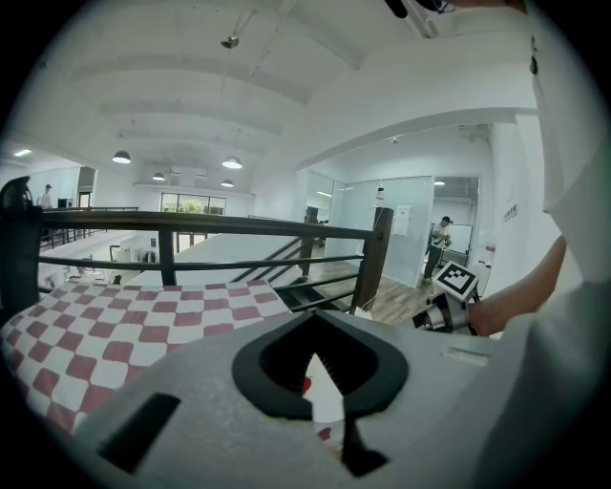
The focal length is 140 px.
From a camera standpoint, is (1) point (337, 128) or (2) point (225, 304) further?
(1) point (337, 128)

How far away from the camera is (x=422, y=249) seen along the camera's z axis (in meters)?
2.738

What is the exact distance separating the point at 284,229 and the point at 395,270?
341.9 centimetres

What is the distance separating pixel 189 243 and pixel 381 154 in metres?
8.291

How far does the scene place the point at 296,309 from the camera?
39.41 inches

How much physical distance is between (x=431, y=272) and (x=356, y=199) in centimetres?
307.7

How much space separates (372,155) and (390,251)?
9.052 feet

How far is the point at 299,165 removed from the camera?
114.88 inches

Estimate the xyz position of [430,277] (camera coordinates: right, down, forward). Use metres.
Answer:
(3.443, 0.974, 3.404)

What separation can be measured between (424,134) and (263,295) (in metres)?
4.162

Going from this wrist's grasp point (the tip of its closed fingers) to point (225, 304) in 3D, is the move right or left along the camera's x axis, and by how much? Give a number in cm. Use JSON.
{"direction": "left", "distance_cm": 31.3}

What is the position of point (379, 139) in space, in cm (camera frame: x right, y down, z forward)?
(90.7, -135.7, 154.8)

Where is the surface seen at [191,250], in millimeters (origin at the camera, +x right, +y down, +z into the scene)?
(-1579, 95, 1616)

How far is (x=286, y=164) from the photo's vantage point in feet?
10.645

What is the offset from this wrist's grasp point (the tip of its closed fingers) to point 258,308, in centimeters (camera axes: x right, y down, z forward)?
(-19.2, 18.0, 36.5)

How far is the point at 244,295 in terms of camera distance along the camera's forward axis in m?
0.542

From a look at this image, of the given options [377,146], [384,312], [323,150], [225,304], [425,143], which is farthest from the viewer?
[377,146]

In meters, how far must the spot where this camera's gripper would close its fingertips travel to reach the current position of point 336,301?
2.104

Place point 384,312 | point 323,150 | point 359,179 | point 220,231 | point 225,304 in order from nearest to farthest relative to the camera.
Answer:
point 225,304
point 220,231
point 384,312
point 323,150
point 359,179

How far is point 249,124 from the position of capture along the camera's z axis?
2.871 m

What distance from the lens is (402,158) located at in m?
2.937

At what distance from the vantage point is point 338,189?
4.451 metres

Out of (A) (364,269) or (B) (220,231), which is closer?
(B) (220,231)

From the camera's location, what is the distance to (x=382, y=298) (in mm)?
2263

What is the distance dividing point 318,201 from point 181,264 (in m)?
4.083

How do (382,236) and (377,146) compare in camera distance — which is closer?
(382,236)

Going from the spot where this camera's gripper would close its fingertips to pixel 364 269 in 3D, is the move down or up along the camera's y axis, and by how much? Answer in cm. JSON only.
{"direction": "down", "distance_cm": 21.2}
